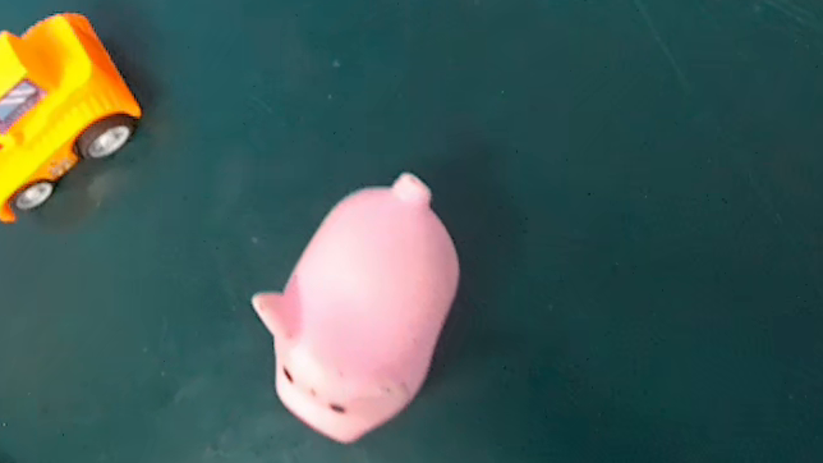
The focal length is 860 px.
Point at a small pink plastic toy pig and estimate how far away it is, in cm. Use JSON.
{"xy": [354, 319], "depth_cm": 16.2}
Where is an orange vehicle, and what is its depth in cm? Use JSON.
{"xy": [40, 115], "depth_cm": 19.4}
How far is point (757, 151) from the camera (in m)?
0.173
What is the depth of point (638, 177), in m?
0.178
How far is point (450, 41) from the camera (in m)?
0.197
